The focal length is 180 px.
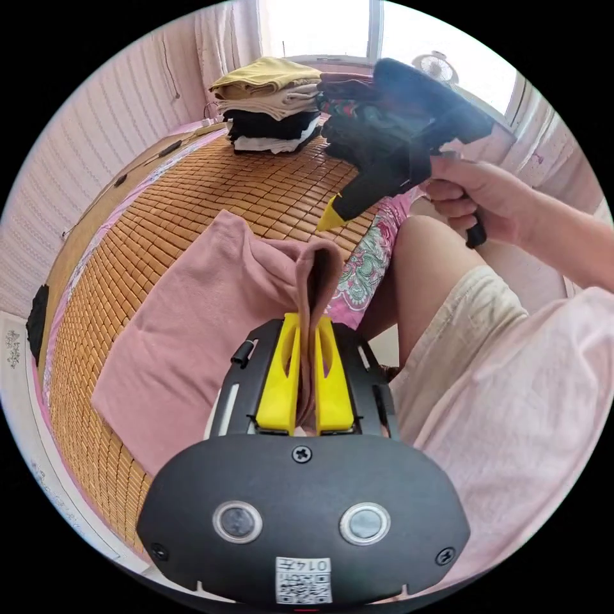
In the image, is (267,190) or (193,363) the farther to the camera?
(267,190)

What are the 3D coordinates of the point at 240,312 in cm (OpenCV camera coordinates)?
(-10.2, -0.1, 25.2)

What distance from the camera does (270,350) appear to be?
90 mm

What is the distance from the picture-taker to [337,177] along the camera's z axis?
41.6 cm

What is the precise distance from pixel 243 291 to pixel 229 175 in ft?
1.53

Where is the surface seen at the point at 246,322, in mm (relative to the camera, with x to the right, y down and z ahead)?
(-91, 14, 250)

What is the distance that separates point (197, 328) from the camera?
9.45 inches

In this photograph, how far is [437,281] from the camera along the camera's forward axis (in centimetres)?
23.6

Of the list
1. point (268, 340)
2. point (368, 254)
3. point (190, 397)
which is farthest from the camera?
point (368, 254)

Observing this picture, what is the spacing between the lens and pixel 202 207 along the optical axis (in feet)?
1.28

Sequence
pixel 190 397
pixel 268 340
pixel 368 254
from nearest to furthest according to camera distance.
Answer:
pixel 268 340 → pixel 190 397 → pixel 368 254

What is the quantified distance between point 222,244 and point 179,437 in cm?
31.1

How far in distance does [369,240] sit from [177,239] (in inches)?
18.05

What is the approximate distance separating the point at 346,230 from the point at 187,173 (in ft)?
2.27

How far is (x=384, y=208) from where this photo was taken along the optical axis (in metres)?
0.38

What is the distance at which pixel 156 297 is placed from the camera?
0.768 feet

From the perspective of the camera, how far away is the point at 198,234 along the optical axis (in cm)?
36.0

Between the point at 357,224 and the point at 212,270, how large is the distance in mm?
303

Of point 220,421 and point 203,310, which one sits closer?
point 220,421

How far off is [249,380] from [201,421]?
8.34 inches

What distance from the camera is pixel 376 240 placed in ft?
1.16

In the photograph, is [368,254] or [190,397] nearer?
[190,397]

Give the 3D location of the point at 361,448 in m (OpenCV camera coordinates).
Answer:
(0.016, 0.043, 0.047)
